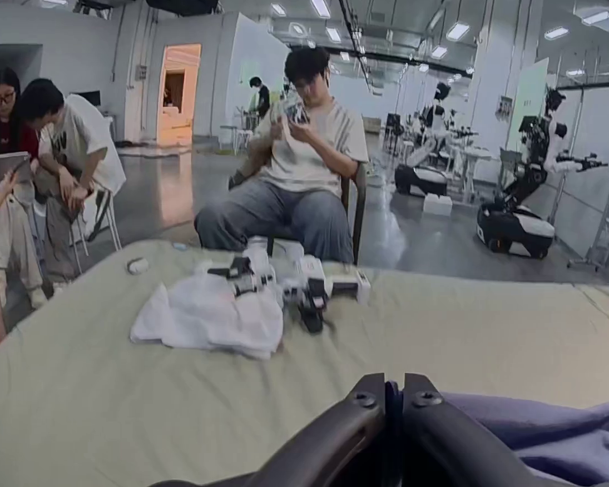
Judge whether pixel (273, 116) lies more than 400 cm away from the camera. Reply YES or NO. NO
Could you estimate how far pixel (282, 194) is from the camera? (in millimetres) 1343 mm
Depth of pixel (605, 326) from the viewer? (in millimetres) 632 mm
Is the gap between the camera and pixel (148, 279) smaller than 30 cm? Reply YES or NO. NO
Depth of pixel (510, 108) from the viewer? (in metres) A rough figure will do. 4.50 m
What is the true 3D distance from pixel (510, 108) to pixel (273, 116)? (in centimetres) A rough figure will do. 517 cm
